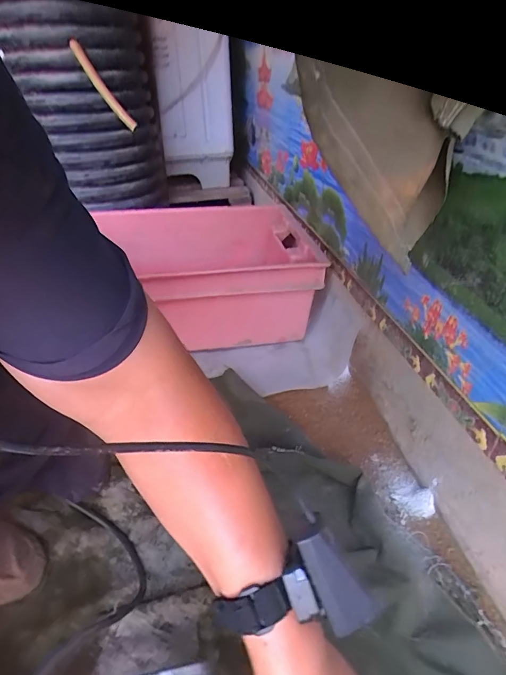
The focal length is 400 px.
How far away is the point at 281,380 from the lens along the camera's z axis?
2.645 ft

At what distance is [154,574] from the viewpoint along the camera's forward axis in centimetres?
49.7

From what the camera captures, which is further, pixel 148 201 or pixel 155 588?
pixel 148 201

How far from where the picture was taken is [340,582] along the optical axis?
0.855 feet

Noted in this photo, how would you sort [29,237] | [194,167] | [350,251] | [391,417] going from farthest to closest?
[194,167] > [350,251] > [391,417] > [29,237]

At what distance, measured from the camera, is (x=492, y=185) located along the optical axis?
1.264 ft

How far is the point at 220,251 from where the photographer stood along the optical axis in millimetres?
1199

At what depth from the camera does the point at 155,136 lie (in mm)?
1176

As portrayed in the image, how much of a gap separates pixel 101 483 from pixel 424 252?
1.479 feet

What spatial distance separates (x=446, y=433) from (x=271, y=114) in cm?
116.5

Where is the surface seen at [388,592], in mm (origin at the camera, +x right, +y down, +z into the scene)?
(147, 277, 439)

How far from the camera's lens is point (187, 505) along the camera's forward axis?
0.898 feet

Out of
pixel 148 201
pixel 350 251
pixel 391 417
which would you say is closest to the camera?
pixel 391 417

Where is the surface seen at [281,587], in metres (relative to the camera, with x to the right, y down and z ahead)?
(0.018, 0.162, 0.262)

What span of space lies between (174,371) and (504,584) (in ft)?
1.455

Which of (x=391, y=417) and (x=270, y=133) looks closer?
(x=391, y=417)

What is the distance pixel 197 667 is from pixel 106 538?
0.954 feet

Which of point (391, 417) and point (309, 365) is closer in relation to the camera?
point (391, 417)

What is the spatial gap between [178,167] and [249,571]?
1509 mm

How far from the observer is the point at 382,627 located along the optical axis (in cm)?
43.3

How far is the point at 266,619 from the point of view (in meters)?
0.259

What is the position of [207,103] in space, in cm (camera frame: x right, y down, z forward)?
(-15.7, -80.7, 139.5)

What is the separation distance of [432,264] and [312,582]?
37.6 centimetres
